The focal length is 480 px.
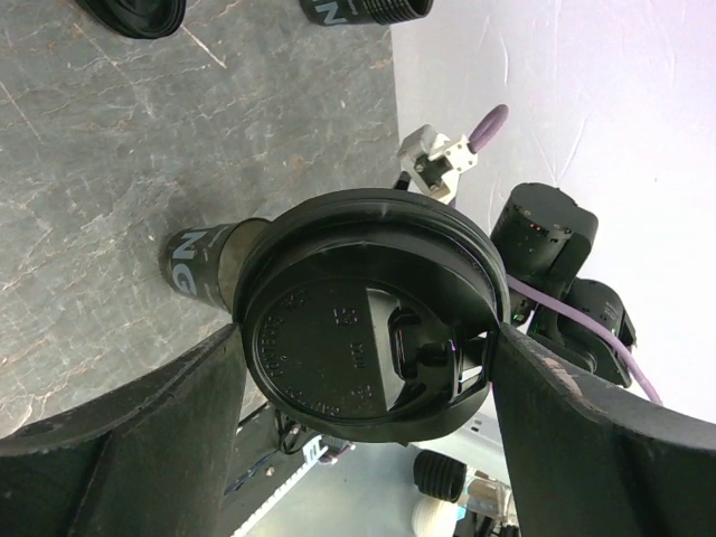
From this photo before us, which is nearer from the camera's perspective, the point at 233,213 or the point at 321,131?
the point at 233,213

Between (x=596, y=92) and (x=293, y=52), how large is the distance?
40.9 centimetres

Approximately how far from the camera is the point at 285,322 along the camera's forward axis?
0.138 metres

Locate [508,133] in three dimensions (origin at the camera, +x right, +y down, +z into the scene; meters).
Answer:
(0.229, -0.205, 0.726)

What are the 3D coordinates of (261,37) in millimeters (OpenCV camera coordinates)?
(-103, -247, 518)

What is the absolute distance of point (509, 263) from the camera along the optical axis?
363 mm

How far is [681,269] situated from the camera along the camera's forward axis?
0.653 metres

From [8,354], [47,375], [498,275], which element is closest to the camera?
[498,275]

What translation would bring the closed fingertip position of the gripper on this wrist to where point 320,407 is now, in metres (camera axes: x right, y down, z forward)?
(-0.014, 0.024, 0.001)

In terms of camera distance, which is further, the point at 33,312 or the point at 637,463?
the point at 33,312

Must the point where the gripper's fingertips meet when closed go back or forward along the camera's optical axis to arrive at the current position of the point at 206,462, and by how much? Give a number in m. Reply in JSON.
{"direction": "back", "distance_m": 0.042}

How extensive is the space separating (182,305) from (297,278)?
0.369 meters

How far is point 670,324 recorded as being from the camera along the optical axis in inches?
26.92

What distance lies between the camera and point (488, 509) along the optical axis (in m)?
1.008

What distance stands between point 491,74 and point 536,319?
1.554ft

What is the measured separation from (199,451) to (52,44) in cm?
37.1

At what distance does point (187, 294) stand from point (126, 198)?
0.096 meters

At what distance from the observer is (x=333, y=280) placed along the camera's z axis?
13.0 cm

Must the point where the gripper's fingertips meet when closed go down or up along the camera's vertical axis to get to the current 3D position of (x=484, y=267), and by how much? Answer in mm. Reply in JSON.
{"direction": "up", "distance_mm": 19}

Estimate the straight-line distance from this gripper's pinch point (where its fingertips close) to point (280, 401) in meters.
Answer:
0.035

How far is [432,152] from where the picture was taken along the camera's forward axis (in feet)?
1.129

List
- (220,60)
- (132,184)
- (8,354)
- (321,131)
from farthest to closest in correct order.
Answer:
(321,131) → (220,60) → (132,184) → (8,354)

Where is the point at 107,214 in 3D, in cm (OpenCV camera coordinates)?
(-20.3, -4.4, 39.8)

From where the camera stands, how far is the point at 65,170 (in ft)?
1.207

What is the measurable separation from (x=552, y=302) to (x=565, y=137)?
1.349ft

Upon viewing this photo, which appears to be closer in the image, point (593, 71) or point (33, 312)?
point (33, 312)

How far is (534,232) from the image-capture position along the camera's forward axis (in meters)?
0.338
